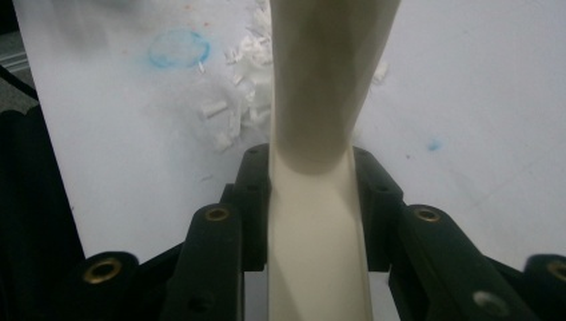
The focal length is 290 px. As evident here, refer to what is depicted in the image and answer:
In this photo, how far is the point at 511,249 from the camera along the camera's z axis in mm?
175

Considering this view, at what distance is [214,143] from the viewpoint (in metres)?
0.196

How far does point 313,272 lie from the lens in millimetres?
74

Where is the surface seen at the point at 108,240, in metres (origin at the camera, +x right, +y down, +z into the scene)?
(-0.099, 0.045, 0.164)

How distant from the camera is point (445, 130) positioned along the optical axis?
0.213 metres

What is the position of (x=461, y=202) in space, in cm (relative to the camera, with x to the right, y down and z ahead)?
(11.6, 2.8, 18.7)

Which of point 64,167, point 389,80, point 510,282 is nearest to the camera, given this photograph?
point 510,282

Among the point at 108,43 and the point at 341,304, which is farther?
the point at 108,43

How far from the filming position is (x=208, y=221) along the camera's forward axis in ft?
0.229

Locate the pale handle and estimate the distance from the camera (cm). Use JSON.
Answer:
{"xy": [317, 221], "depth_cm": 8.3}

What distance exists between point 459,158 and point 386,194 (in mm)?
158

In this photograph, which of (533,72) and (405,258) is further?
(533,72)

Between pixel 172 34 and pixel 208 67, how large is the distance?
0.163ft

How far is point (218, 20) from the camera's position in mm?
253

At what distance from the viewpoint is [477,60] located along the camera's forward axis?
9.80 inches

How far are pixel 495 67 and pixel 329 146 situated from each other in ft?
0.794

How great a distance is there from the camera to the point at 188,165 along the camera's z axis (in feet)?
0.617

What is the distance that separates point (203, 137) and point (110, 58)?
0.354 ft
